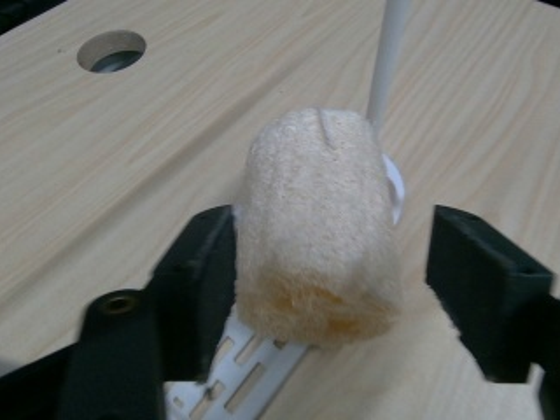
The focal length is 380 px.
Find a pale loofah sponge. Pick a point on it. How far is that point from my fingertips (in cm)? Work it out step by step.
Where the fingertips would meet: pixel (333, 231), depth ≈ 11.2 cm
Pale loofah sponge: pixel (319, 272), depth ≈ 12.2 cm
Forward = object depth - fingertip depth = 12.2 - 11.2 = 1.0 cm
Right of the fingertips ≈ -0.4 cm
Down from the fingertips ≈ 1.4 cm
Total distance = √(forward² + right² + down²) = √(1.0² + (-0.4)² + 1.4²) = 1.8 cm
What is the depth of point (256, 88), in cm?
25.8
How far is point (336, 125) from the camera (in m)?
0.156
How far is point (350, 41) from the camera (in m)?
0.285
